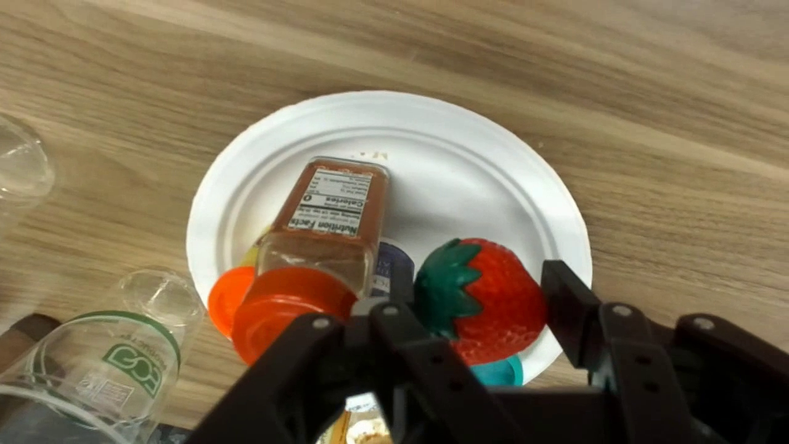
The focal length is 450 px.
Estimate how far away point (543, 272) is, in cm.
16.4
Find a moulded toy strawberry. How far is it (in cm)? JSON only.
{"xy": [481, 303], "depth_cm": 14.5}
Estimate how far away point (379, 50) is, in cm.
20.2
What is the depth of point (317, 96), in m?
0.216
